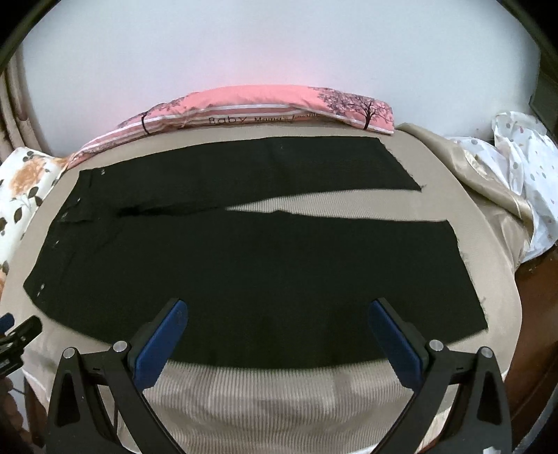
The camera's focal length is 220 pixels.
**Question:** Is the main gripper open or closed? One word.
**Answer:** Open

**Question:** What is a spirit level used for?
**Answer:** It is used to check whether a surface is perfectly horizontal or vertical.

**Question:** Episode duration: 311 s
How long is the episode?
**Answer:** The episode lasts 311 seconds.

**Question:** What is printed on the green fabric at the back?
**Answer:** It's pink, with trees printed on it.

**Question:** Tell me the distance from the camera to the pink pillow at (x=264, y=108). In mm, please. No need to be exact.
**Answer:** Roughly 430 millimeters.

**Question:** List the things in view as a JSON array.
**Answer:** ["black garment", "beige bed cover", "pink tree-print fabric", "floral fabric", "white patterned fabric", "curtain", "wall", "gripper jaws"]

